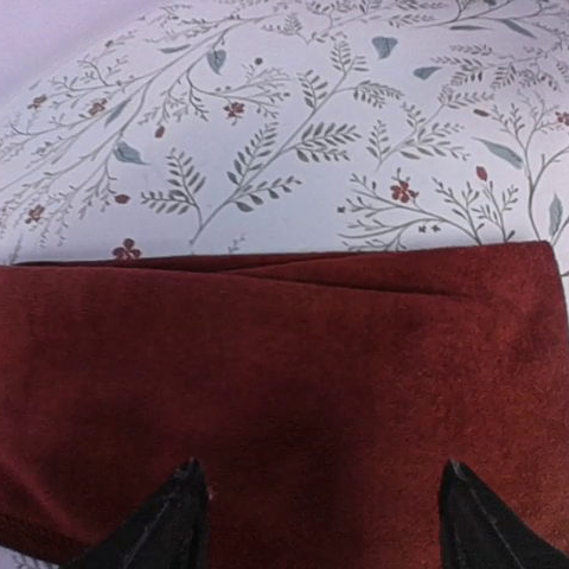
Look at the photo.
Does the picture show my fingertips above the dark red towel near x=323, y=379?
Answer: No.
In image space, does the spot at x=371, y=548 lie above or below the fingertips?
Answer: Below.
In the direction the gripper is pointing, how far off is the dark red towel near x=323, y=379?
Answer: Approx. 2.1 inches.
